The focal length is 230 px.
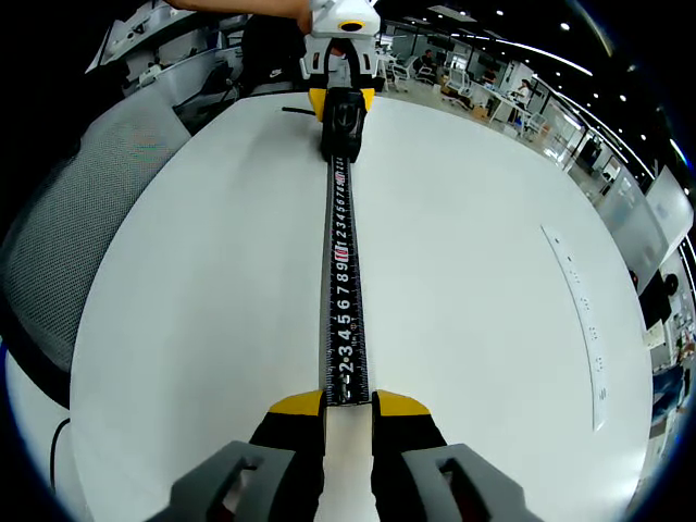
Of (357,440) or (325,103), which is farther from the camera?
(325,103)

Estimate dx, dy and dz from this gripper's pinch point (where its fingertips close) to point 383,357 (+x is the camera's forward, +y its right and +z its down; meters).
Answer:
(0.015, 0.017, -0.011)

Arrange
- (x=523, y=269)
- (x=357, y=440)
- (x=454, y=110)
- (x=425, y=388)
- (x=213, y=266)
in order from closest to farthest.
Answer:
(x=357, y=440), (x=425, y=388), (x=213, y=266), (x=523, y=269), (x=454, y=110)

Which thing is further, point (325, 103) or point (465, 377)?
point (325, 103)

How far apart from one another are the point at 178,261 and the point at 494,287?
0.278 m

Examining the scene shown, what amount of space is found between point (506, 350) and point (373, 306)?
0.386 ft

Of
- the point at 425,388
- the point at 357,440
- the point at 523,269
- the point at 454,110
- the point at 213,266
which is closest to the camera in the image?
the point at 357,440

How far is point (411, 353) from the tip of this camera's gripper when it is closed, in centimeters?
4.3

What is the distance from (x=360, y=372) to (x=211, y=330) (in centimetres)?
10.3

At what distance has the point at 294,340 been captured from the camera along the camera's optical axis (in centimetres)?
14.0

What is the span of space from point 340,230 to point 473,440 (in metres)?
0.188

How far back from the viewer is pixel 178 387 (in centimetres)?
11.1

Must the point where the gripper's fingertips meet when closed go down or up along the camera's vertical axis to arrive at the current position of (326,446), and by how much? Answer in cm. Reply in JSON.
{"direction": "down", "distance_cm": 3.7}

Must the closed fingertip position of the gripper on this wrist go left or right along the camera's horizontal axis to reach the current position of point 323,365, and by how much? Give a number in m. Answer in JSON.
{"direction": "left", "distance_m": 0.020}

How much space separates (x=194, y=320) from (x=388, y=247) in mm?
161

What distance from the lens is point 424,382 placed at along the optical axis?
0.134 metres

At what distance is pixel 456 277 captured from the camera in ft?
0.584

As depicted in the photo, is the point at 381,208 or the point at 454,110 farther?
the point at 454,110

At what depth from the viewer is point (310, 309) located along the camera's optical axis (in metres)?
0.152

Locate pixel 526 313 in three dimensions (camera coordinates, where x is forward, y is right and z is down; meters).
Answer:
(0.169, 0.167, 0.034)

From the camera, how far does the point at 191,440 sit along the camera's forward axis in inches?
3.71

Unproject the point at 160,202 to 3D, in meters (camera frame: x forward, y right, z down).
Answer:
(0.191, -0.222, -0.088)

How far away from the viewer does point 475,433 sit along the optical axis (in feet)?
0.381

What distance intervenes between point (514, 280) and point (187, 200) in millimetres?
350

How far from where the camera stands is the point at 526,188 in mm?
298

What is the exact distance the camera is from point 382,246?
18.5 cm

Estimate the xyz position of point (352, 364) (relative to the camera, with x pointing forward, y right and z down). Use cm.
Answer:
(12.2, 0.2, 4.9)
